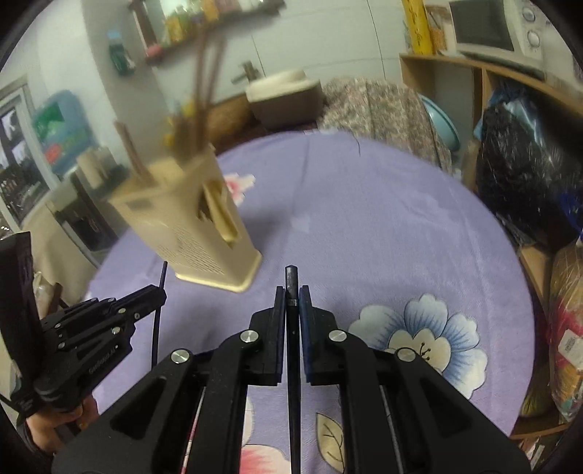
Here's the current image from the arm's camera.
Give the depth of the surface at (x=264, y=401) relative to the camera. In mm, please. Answer in a sentence.
=> The distance between the lens and the surface at (x=264, y=401) is 160 mm.
The surface at (x=188, y=59) to the surface at (x=114, y=268), how far? In mm, please. Answer in a sentence.
=> Taking depth into account, the surface at (x=188, y=59) and the surface at (x=114, y=268) are 1090 mm apart.
From the camera, how far is the surface at (x=120, y=101)? In mm, please. Answer in a sentence.
=> The estimated depth of the surface at (x=120, y=101) from the camera is 654 mm.
How far is the surface at (x=231, y=120) from me, looking through this camera? In mm, please. Answer in a sentence.
=> The surface at (x=231, y=120) lies at roughly 714 mm from the camera.
The surface at (x=120, y=101) from the surface at (x=231, y=120), distance? In mm, please. Answer in a sentence.
=> The distance separating the surface at (x=120, y=101) and the surface at (x=231, y=120) is roughly 596 mm.
How far does the surface at (x=426, y=201) sit from the surface at (x=193, y=193)? In mm, please. Answer in a sentence.
=> Between the surface at (x=193, y=193) and the surface at (x=426, y=201), the distance is 286 mm.
Find the distance between the surface at (x=114, y=268) and the camera. In mm, please. Answer in a sentence.
=> The distance from the camera to the surface at (x=114, y=268) is 375 mm.
